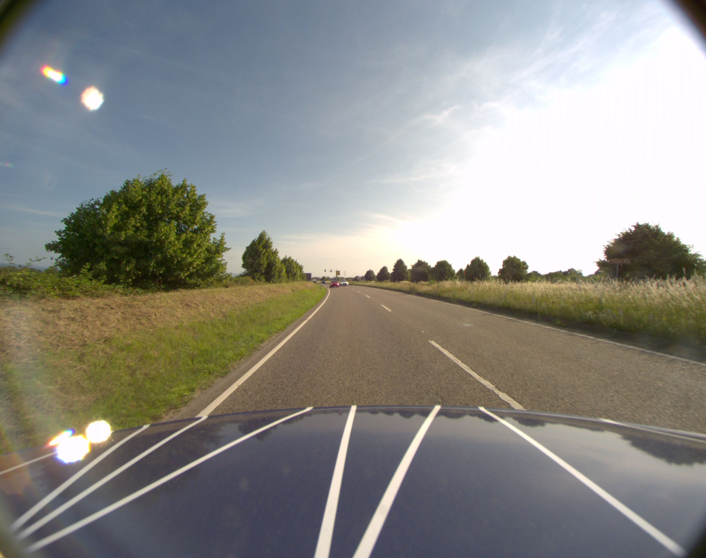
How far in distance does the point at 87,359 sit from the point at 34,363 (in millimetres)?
489

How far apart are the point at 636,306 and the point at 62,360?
1196 centimetres

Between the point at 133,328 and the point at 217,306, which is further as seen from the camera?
the point at 217,306

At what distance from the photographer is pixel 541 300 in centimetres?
899

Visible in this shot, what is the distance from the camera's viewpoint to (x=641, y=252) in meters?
21.5

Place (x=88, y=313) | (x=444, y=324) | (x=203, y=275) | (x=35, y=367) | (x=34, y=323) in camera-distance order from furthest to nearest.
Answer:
(x=203, y=275) → (x=444, y=324) → (x=88, y=313) → (x=34, y=323) → (x=35, y=367)

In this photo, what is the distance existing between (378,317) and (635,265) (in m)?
25.3

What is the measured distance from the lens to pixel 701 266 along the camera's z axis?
20.2 m

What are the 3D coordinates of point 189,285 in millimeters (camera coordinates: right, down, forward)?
(-6510, 140, 9793)

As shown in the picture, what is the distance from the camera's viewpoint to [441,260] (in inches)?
2595

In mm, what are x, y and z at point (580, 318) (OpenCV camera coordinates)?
(6378, 1041, 6993)

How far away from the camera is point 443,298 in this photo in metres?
16.6

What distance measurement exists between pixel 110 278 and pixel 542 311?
15074 millimetres

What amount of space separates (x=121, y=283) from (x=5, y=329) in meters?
6.12

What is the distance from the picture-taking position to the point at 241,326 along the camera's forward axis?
7745 mm

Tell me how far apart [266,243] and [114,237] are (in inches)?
701

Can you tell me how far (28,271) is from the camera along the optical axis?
6.02 m

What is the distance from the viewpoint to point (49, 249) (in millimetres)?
8573

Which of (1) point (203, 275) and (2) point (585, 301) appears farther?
(1) point (203, 275)

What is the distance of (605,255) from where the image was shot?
23892 millimetres

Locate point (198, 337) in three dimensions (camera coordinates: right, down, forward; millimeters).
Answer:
(-3675, 1308, 5832)

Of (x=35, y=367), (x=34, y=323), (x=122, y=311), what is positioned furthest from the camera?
(x=122, y=311)
